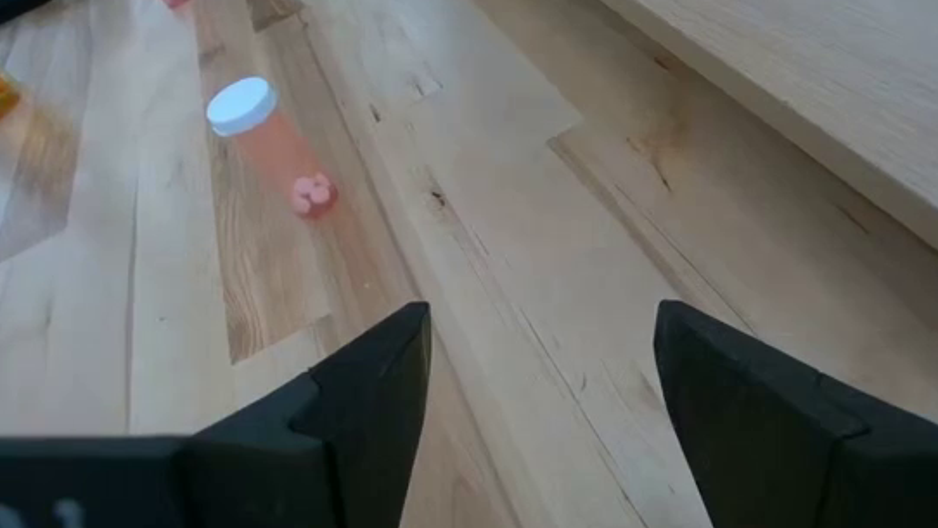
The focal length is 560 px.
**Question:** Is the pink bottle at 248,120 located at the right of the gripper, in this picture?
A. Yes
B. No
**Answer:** B.

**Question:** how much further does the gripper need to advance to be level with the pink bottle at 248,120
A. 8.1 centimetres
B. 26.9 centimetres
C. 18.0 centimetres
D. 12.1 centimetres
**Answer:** D.

